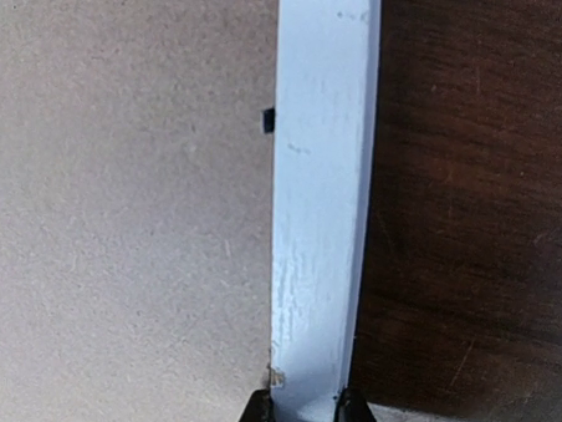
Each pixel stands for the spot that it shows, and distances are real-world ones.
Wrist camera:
- spatial distance point [438, 67] to point [116, 318]: 4.1 inches.
- point [116, 318] z distance from camera: 4.4 inches.
- distance between point [488, 390] and point [295, 269]: 2.2 inches.
